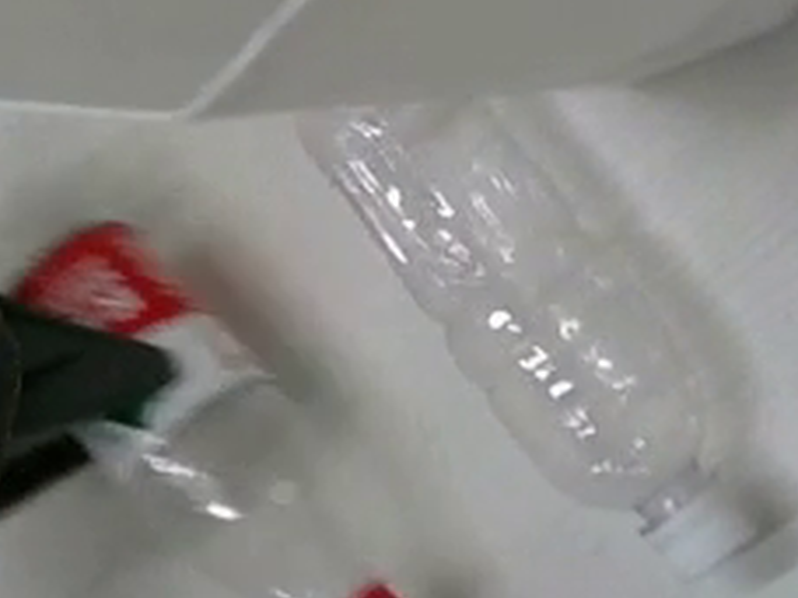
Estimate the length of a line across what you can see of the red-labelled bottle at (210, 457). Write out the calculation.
Actual span ≈ 7.3 cm
Opposite edges: (144, 515), (284, 393)
Apparent span = √((284 − 144)² + (515 − 393)²) = 186 px
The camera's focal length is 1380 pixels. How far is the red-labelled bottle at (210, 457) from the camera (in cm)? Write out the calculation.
Depth = focal length × actual span ÷ apparent span = 1380 × 7.3 ÷ 186 = 54.2 cm
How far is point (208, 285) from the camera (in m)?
0.58
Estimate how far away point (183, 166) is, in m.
0.58
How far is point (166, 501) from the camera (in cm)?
53.7
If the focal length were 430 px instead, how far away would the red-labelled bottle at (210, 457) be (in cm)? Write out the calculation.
Depth = focal length × actual span ÷ apparent span = 430 × 7.3 ÷ 186 = 16.9 cm
